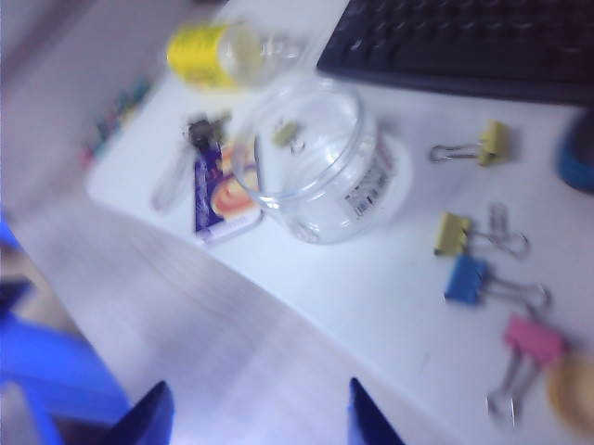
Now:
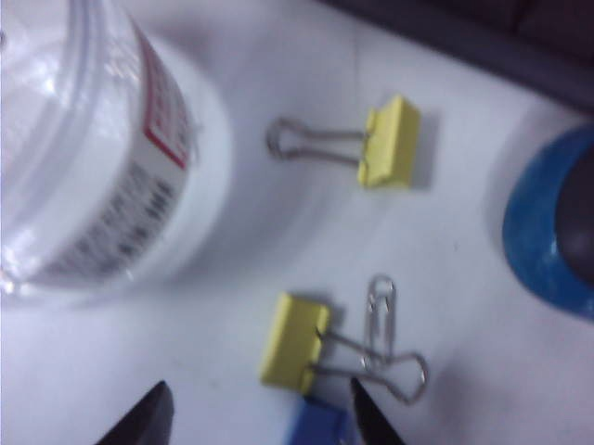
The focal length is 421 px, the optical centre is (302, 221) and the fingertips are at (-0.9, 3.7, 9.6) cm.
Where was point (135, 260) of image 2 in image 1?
[372, 207]
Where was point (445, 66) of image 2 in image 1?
[521, 106]
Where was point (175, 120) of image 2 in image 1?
[387, 149]
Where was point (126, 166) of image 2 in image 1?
[372, 158]
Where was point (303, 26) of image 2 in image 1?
[445, 108]
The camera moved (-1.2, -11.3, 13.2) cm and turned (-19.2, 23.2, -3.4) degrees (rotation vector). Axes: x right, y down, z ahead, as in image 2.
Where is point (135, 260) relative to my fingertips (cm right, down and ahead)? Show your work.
In image 1: (372, 207)
Lens distortion: small
Corrected for the turn = (372, 207) rotated by (19.2, -23.2, 3.4) degrees = (201, 54)
Shift in y = 54 - 260 = -206 px
Pixels from centre = 54 - 221 = -167 px
Depth = (focal length · move down - pixels from centre · move ahead) / shift = (421 · (-11.3) - (-167) · 13.2) / (-206) = (-4757.3 - (-2204.4)) / (-206) = -2552.9 / (-206) = 12.4 cm
Right of the camera = (x - centre x) · depth / focal length = (135 - 302) · 12.4 / 421 = -4.9 cm
Down from the camera = (y - centre y) · depth / focal length = (260 - 221) · 12.4 / 421 = 1.1 cm
Offset = (right, down, depth) - fingertips = (-4.9, 1.1, 12.4) - (-0.9, 3.7, 9.6) = (-4.0, -2.6, 2.8) cm
Between the fingers? no
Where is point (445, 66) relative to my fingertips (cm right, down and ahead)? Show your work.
In image 1: (521, 106)
Lens distortion: small
Corrected for the turn = (521, 106) rotated by (19.2, -23.2, 3.4) degrees = (359, -32)
Shift in y = -32 - 66 = -98 px
Pixels from centre = -32 - 221 = -253 px
Depth = (focal length · move down - pixels from centre · move ahead) / shift = (421 · (-11.3) - (-253) · 13.2) / (-98) = (-4757.3 - (-3339.6)) / (-98) = -1417.7 / (-98) = 14.5 cm
Right of the camera = (x - centre x) · depth / focal length = (445 - 302) · 14.5 / 421 = 4.9 cm
Down from the camera = (y - centre y) · depth / focal length = (66 - 221) · 14.5 / 421 = -5.3 cm
Offset = (right, down, depth) - fingertips = (4.9, -5.3, 14.5) - (-0.9, 3.7, 9.6) = (5.8, -9.0, 4.9) cm
Between the fingers? no
